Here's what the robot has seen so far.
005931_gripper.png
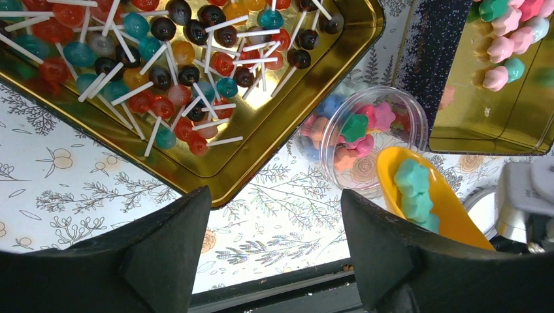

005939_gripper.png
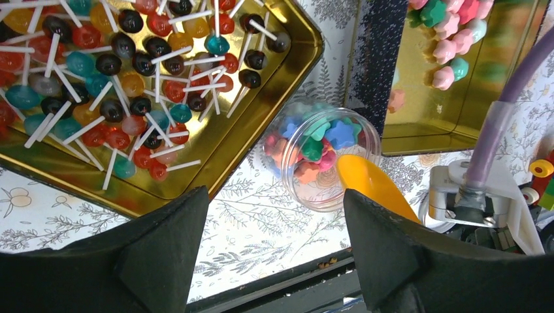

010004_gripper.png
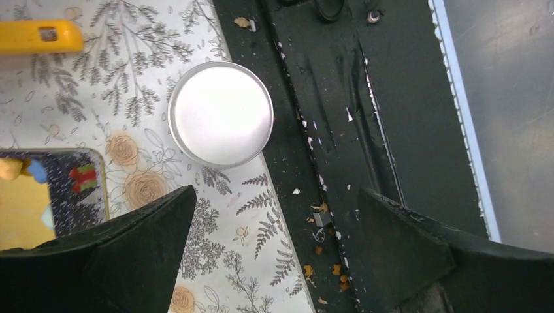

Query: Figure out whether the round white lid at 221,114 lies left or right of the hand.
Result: left
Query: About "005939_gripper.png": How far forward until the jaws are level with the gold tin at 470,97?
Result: approx. 18.2 centimeters
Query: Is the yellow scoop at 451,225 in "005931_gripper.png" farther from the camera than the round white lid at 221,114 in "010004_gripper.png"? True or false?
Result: false
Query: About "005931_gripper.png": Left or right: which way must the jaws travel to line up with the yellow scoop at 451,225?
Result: right
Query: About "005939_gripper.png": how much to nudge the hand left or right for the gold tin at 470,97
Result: 22.6 centimeters to the right
